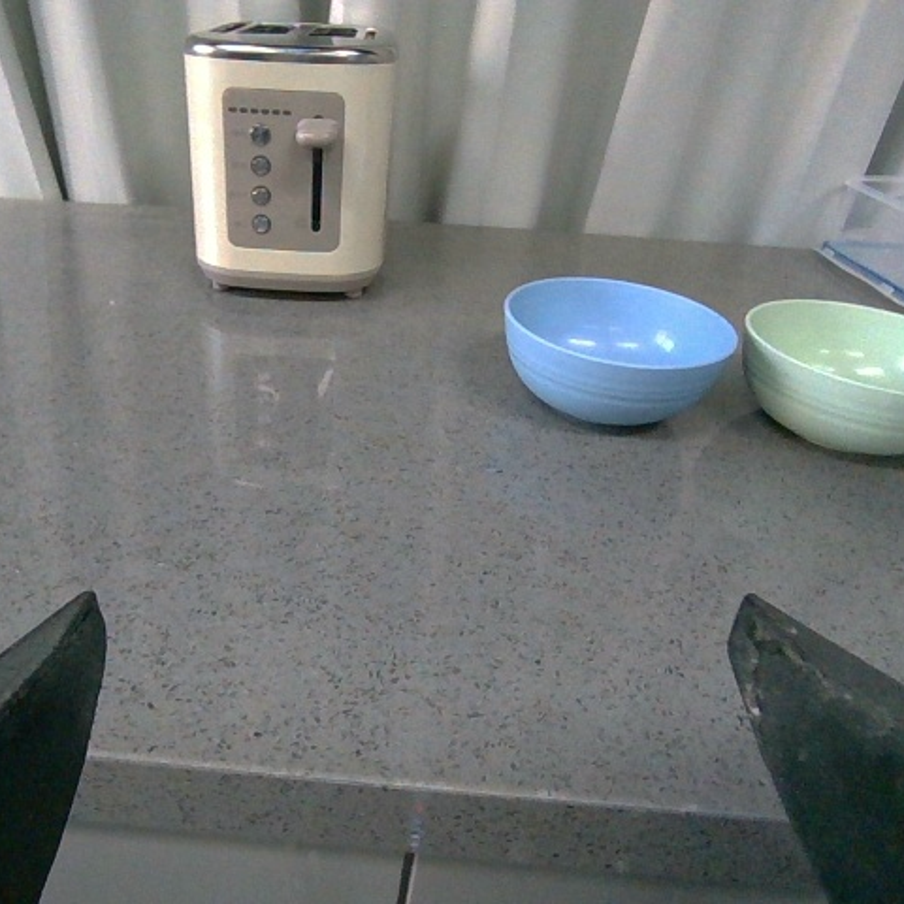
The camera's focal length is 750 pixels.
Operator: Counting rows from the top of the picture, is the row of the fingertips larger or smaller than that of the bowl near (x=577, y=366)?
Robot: larger
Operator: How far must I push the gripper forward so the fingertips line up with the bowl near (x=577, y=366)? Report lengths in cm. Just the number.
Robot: 29.0
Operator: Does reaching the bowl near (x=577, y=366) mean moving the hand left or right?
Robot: right
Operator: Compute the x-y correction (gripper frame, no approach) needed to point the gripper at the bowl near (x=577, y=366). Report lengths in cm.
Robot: right 11.6, then down 8.4
